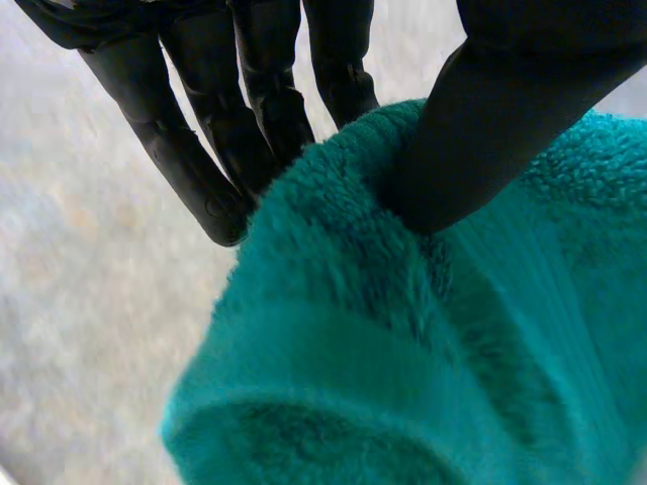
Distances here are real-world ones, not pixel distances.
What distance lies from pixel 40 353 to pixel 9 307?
0.250ft

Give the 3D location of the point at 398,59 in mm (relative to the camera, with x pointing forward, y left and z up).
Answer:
(741, -139, 351)

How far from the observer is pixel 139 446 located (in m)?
0.587

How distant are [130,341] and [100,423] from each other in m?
0.125

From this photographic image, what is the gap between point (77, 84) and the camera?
1.868ft

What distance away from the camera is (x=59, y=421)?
56.1 centimetres

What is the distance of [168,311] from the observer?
1.981 feet

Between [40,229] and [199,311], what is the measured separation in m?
0.251

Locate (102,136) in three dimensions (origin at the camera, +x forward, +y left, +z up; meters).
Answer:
(0.579, 0.326, 0.160)

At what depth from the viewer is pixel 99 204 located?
580 mm

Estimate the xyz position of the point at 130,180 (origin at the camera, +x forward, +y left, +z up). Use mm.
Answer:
(591, 289, 98)

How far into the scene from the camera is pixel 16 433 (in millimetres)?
548

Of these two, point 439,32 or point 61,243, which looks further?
point 439,32

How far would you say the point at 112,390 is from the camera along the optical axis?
1.904ft

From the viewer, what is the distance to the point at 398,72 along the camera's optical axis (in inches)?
29.15

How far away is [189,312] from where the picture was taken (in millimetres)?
613

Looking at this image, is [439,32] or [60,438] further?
[439,32]

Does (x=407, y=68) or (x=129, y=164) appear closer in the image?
(x=129, y=164)

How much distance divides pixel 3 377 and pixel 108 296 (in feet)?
0.558

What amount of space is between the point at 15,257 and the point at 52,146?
16.5 cm

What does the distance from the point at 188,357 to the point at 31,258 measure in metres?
0.262
